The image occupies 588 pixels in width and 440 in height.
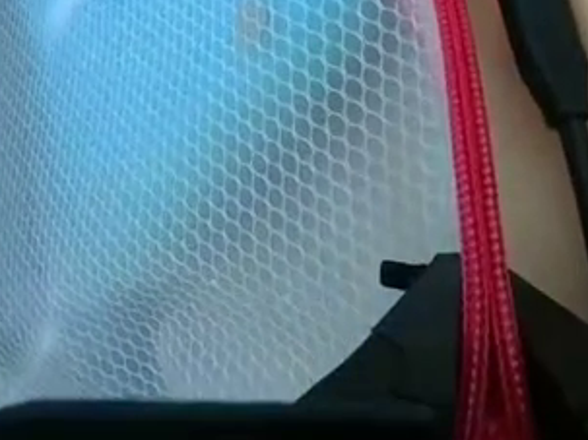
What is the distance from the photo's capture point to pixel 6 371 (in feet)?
0.76

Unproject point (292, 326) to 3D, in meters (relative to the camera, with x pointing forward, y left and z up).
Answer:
(0.151, 0.000, -0.025)

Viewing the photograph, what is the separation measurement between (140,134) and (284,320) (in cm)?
7.5

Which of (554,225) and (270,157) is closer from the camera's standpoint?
(554,225)

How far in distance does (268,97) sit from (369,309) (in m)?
0.06

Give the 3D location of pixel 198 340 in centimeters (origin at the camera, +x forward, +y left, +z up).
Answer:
(17.3, 2.4, -3.1)

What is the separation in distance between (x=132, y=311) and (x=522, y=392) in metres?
0.14

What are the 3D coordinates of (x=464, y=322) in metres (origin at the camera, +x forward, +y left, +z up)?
(0.079, -0.022, -0.013)

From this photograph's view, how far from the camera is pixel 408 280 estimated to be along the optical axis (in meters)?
0.13

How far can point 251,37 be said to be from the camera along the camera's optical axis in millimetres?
159

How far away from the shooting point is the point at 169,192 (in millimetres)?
182

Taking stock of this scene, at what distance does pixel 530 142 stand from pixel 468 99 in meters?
0.03

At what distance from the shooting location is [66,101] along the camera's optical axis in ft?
0.72

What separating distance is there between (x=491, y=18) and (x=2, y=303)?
0.617ft

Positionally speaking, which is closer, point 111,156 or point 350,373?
point 350,373

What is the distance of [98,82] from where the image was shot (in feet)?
0.68

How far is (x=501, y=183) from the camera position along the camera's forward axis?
0.12 meters

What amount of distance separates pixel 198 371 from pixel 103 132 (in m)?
0.08

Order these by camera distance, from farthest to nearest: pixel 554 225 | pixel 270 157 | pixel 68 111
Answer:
1. pixel 68 111
2. pixel 270 157
3. pixel 554 225

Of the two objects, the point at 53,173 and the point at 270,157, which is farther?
the point at 53,173

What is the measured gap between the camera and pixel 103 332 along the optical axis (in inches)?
7.79

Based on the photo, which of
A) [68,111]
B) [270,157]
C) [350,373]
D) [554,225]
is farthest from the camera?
[68,111]

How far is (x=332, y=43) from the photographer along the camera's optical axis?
5.52 inches
